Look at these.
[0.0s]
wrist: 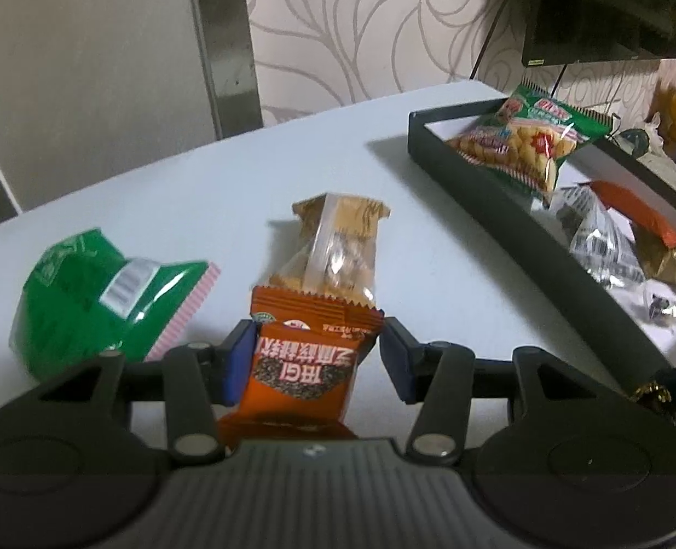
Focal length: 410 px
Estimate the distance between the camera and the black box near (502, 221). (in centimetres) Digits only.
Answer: 25.9
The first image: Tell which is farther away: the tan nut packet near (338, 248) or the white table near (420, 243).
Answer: white table
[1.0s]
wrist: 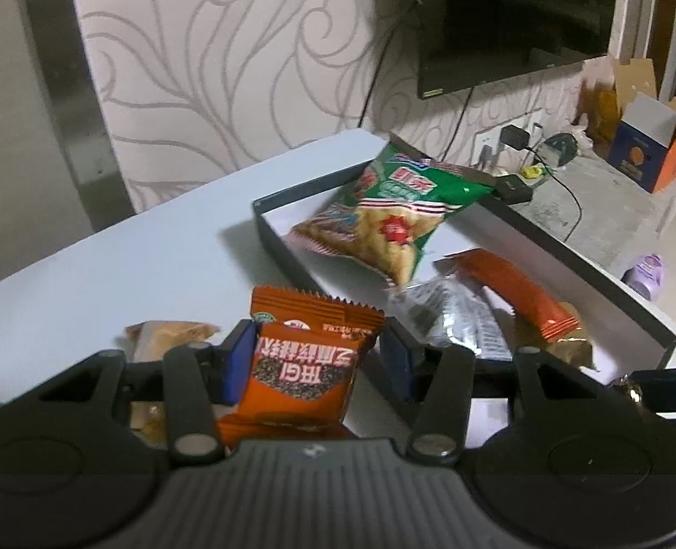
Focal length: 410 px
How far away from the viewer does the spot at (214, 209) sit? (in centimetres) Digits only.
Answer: 37.4
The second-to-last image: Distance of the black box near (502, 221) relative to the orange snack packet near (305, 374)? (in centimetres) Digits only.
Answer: 18.7
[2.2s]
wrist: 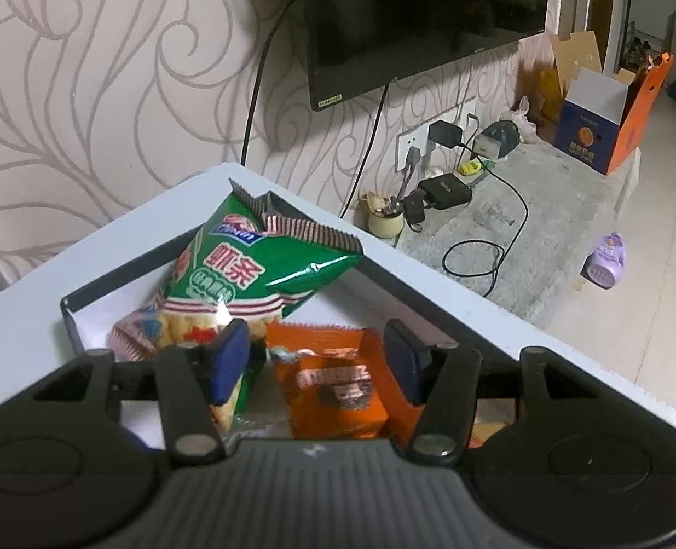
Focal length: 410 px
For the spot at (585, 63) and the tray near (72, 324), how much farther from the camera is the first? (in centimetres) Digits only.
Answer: 83.0
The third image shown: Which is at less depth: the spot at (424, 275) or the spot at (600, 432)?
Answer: spot at (600, 432)
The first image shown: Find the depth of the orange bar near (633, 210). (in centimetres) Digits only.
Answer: 24.7
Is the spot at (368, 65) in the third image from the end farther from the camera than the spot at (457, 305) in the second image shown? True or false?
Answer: True
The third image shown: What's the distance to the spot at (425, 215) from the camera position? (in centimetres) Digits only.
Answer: 89.1
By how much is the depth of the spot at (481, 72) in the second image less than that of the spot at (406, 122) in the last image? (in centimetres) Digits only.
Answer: 15.8
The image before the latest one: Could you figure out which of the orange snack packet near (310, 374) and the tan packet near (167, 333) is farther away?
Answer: tan packet
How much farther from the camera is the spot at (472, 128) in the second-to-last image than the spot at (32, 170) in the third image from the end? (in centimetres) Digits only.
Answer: 47.7
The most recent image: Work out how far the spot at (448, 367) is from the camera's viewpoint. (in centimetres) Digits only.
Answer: 9.5
